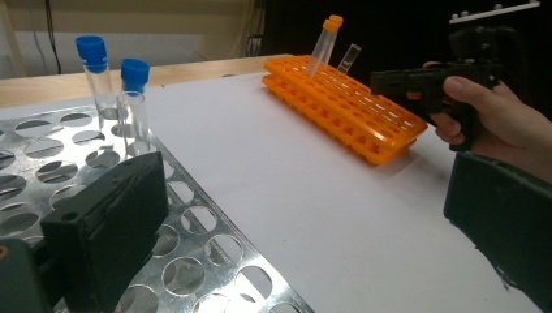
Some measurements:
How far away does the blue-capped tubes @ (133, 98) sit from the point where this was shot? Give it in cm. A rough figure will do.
It's roughly 18 centimetres from the lens.
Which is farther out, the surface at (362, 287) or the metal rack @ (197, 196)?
The surface at (362, 287) is further.
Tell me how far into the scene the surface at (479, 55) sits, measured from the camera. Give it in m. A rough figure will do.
About 0.31 metres.
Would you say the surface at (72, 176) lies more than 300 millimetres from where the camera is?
no
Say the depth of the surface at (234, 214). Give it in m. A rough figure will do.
Maybe 0.26 metres.
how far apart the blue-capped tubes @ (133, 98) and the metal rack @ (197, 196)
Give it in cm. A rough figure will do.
Close to 7 centimetres.
